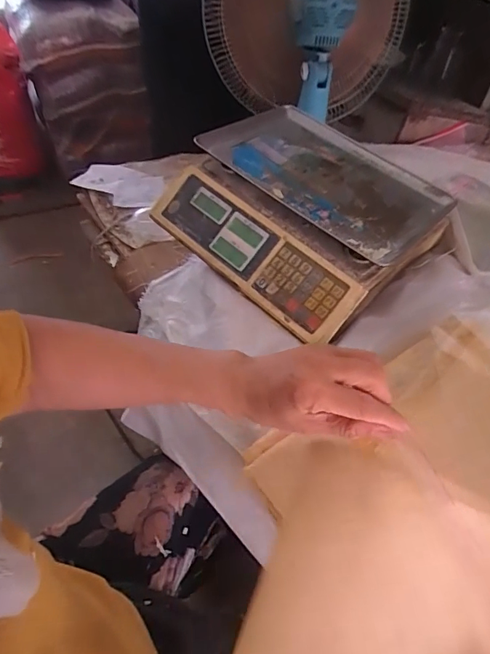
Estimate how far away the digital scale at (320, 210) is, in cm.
64.4
